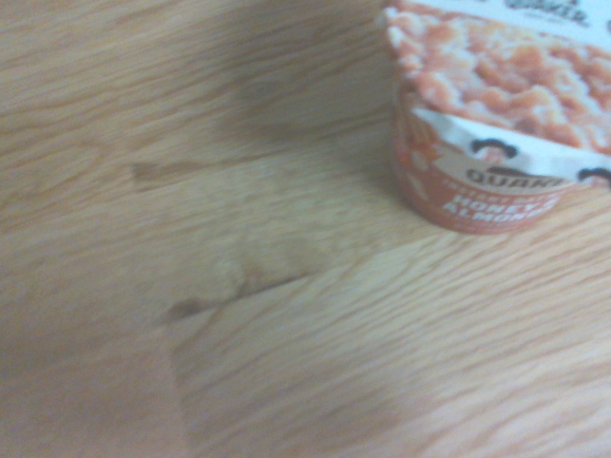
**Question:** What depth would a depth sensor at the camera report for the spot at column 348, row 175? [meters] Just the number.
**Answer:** 0.244

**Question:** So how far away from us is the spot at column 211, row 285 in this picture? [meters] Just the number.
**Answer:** 0.229

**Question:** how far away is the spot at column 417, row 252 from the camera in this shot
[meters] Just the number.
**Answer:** 0.232

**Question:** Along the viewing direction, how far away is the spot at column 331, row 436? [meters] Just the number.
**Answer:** 0.210

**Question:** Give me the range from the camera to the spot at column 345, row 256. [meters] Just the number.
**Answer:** 0.232

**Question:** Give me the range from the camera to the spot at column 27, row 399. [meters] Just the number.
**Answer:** 0.216

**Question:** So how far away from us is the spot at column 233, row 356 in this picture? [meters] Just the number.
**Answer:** 0.219

